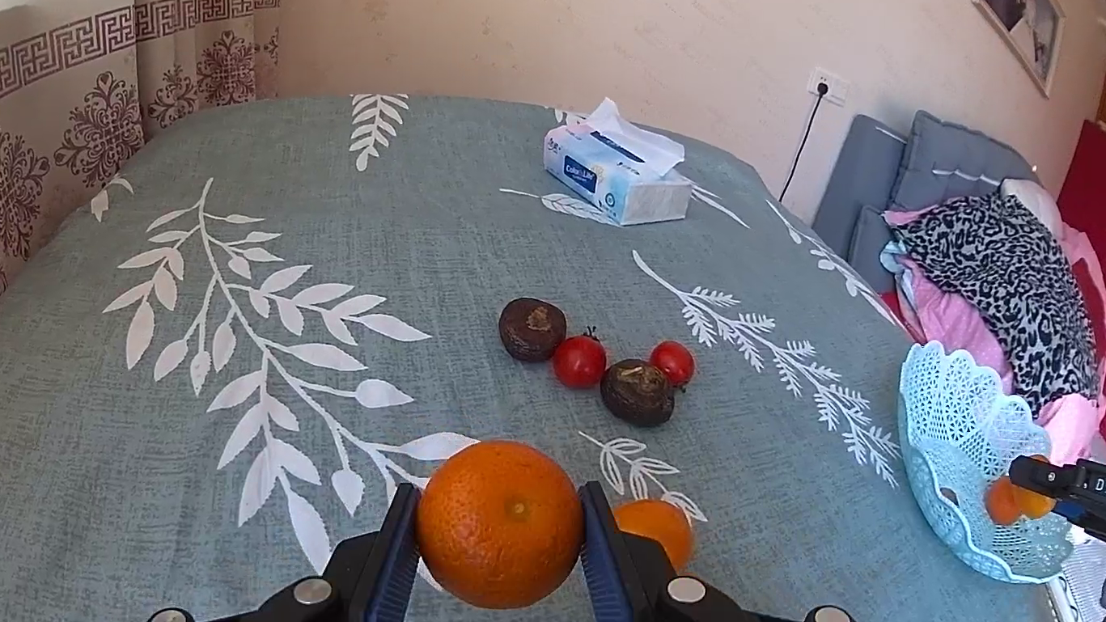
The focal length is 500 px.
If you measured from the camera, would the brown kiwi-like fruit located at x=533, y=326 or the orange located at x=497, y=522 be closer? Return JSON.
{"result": "orange"}
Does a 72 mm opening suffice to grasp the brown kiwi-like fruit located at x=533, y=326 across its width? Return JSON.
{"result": true}
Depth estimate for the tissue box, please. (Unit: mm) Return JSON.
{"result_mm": 406}
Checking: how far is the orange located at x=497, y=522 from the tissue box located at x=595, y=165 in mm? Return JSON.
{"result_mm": 381}
